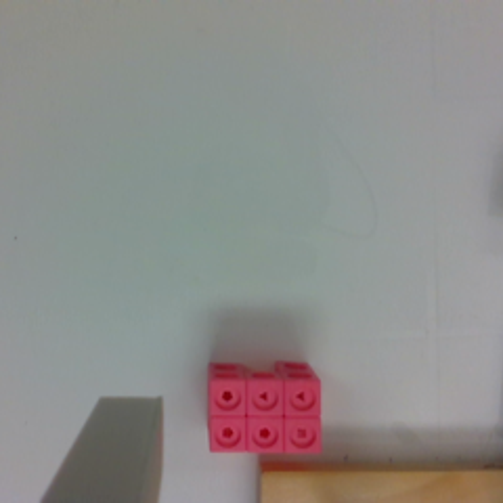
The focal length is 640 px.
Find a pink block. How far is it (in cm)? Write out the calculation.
Pixel: (227, 376)
Endpoints: (208, 389), (246, 389)
Span in the image = 246 - 208 = 38 px
Physical span ≈ 2.0 cm
Distance = focal length * physical span / span in the image = 640 * 2.0 / 38 = 33.7 cm
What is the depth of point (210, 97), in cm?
36.5
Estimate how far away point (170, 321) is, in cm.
37.3
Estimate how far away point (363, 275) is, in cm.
37.1
